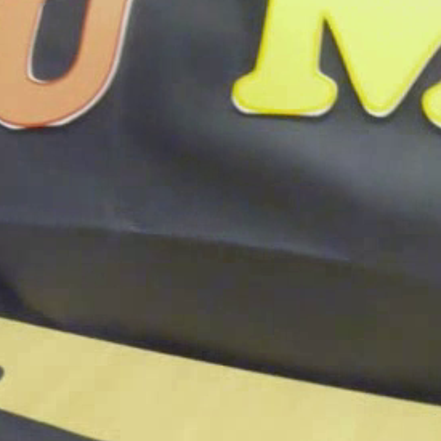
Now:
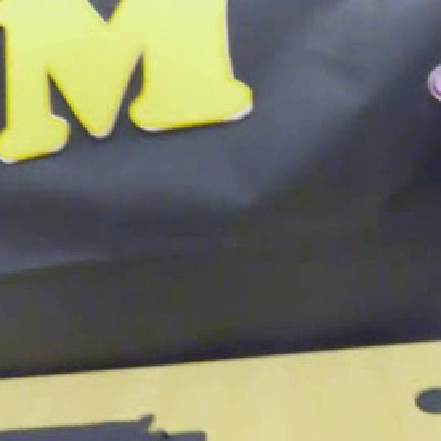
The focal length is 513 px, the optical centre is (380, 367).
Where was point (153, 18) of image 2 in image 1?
out of view
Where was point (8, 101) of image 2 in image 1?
[264, 40]
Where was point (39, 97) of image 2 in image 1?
[307, 45]
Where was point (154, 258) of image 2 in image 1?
[403, 278]
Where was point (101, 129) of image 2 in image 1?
[381, 107]
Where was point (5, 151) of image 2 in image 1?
[246, 98]
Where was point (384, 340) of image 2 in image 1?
out of view
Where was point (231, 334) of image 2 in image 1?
out of view
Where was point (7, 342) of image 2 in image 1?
[181, 317]
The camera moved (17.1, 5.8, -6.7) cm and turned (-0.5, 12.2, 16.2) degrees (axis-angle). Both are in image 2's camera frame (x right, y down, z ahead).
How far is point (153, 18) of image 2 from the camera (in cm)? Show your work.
Match in image 1: out of view, so can't triangulate
Depth ≈ 42.9 cm
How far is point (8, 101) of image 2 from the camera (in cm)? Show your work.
Match in image 1: (264, 40)
Lens distortion: too large to triangulate
Depth ≈ 44.1 cm
